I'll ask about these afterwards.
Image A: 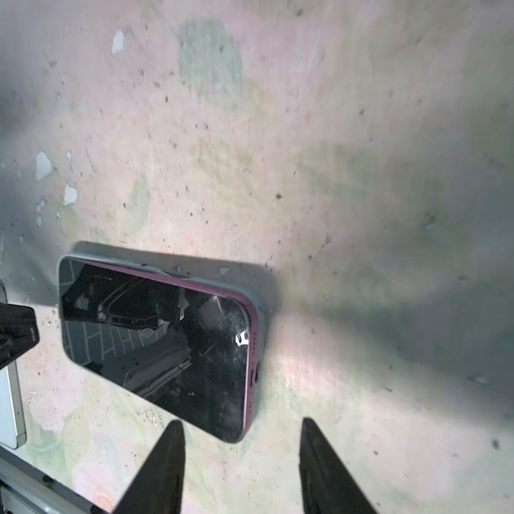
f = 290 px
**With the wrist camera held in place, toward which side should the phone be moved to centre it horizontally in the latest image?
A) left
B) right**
B

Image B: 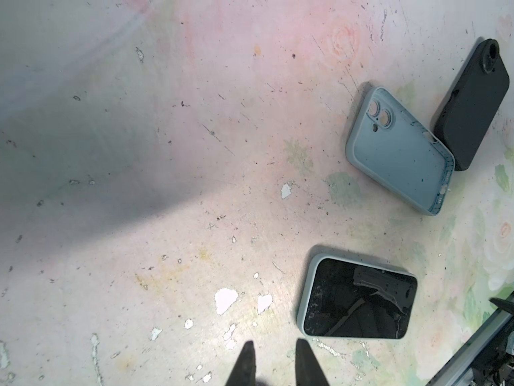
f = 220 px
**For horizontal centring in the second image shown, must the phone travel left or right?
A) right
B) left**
B

